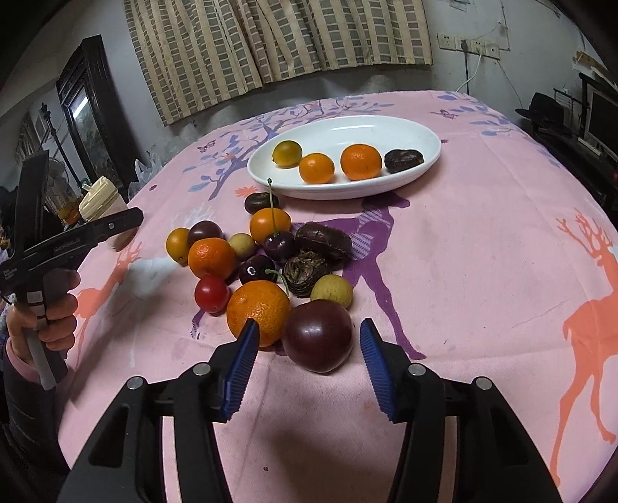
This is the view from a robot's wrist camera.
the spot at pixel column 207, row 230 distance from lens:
22cm
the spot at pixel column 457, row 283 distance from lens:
15cm
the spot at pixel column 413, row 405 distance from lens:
6cm
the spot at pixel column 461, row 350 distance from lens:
11cm
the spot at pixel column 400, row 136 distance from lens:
31cm
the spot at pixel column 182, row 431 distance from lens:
5cm
